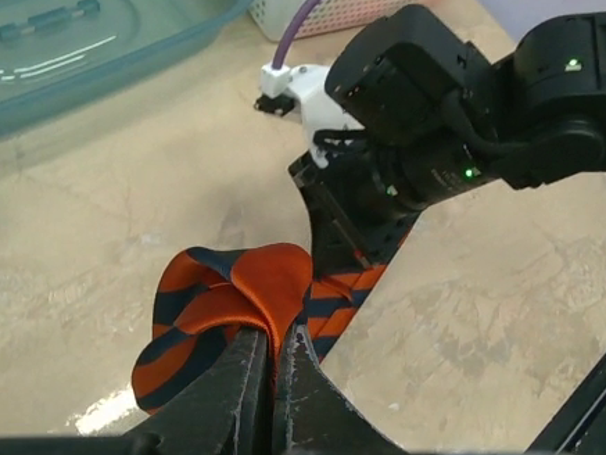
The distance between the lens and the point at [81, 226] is 446 mm.
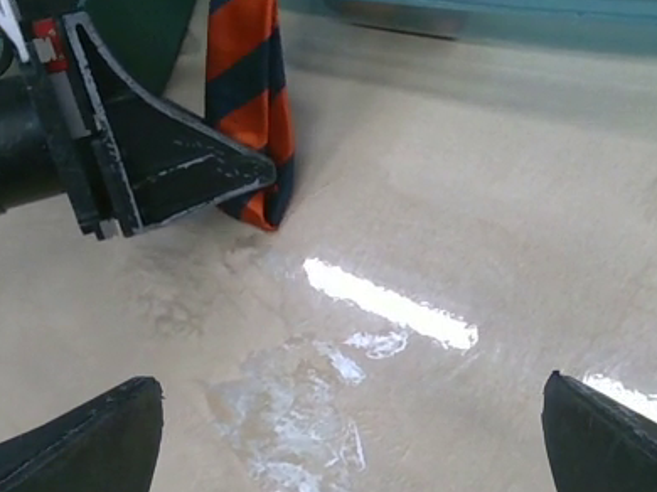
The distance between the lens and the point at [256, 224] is 372 mm.
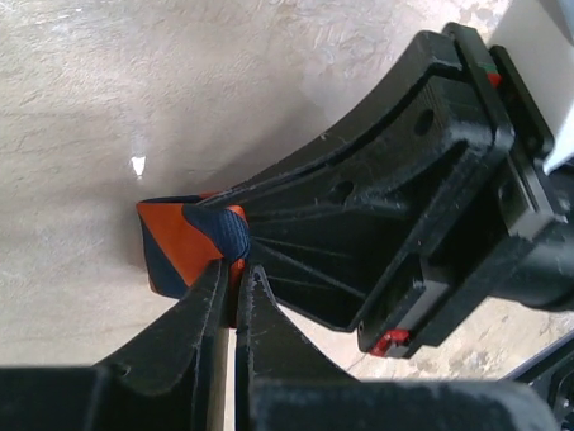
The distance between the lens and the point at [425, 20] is 253 mm.
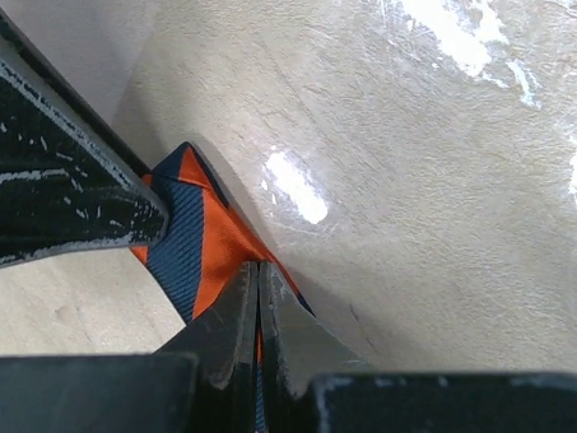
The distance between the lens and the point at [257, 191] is 153 mm.
